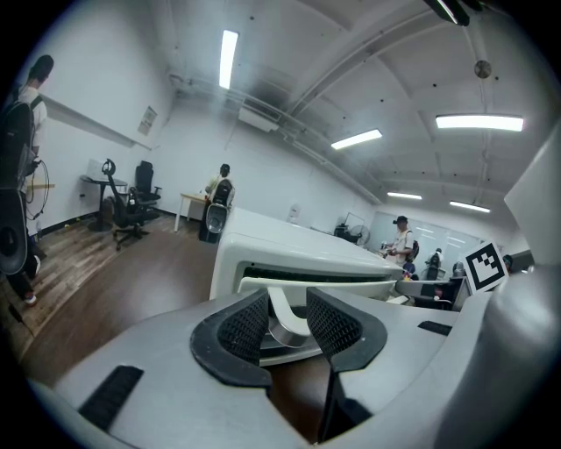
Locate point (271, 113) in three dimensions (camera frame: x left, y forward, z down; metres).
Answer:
(0.313, 2.457, -2.451)

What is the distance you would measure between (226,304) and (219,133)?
12.639 ft

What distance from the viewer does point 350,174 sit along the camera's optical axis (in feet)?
13.202

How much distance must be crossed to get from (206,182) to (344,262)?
3.582 metres

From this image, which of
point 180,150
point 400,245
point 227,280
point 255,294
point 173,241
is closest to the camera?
point 255,294

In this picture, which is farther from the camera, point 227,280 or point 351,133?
point 351,133

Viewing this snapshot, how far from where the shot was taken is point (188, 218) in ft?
9.560

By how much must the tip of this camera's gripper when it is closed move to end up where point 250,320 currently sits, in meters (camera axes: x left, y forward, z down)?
(0.032, -0.031, 0.014)

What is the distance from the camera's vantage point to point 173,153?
2.438 m

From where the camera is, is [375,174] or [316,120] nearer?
[316,120]

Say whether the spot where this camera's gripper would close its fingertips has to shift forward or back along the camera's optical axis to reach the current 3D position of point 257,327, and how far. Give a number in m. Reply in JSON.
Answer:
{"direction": "back", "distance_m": 0.025}

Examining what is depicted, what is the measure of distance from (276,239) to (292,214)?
3826mm

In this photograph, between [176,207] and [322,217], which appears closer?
[176,207]

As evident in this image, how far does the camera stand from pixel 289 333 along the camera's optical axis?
9.2cm

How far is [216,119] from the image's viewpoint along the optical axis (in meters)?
2.604

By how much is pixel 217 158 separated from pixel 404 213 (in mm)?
6424

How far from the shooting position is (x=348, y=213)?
4639 mm

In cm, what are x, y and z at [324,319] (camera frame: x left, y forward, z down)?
(-2.8, 8.1, 6.9)

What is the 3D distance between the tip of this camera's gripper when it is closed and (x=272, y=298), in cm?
2.4

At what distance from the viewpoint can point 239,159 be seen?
10.143ft

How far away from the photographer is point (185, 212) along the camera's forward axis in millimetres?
2879

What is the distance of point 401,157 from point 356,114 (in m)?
1.840

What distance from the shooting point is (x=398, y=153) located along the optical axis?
2726 millimetres

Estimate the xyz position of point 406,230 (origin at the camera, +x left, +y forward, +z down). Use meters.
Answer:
(-2.264, 1.985, 0.126)

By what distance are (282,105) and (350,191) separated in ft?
11.724

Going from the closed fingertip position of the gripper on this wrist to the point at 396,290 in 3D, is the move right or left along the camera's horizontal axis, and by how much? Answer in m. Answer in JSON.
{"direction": "right", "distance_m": 0.214}

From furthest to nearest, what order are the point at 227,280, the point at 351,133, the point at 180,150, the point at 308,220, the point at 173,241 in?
the point at 308,220 > the point at 351,133 > the point at 180,150 > the point at 173,241 > the point at 227,280
